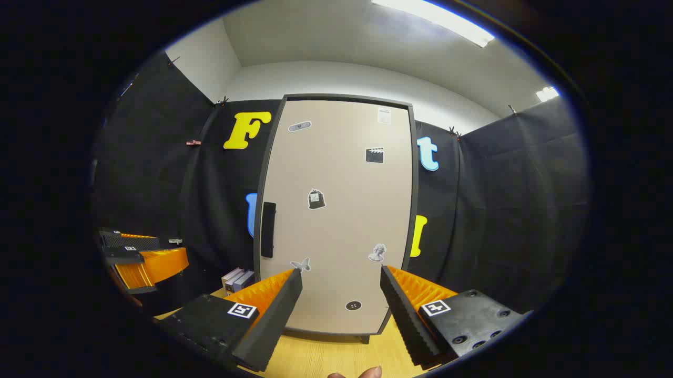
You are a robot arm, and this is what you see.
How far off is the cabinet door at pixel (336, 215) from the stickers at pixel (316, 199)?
The vector from the stickers at pixel (316, 199) to the cabinet door at pixel (336, 215) has a length of 5.8 centimetres.

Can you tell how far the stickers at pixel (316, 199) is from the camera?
Measured from the camera, the stickers at pixel (316, 199) are 35.9 centimetres away.

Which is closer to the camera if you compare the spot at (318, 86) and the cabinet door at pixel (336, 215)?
Depth-wise, of the spot at (318, 86) and the cabinet door at pixel (336, 215), the nearer is the cabinet door at pixel (336, 215).

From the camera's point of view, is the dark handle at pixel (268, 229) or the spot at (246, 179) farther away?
Between the spot at (246, 179) and the dark handle at pixel (268, 229), the object deeper in the scene is the spot at (246, 179).

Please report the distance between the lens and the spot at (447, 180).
From the look of it, the spot at (447, 180) is 96.0 centimetres from the camera.

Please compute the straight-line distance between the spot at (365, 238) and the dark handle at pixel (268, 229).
The Euclidean distance from the spot at (365, 238) to the dark handle at pixel (268, 229) measures 21.1 centimetres.

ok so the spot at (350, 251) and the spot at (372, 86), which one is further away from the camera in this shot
For the spot at (350, 251) versus the spot at (372, 86), the deeper object is the spot at (372, 86).

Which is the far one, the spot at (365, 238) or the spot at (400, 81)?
Of the spot at (365, 238) and the spot at (400, 81), the more remote from the camera is the spot at (400, 81).

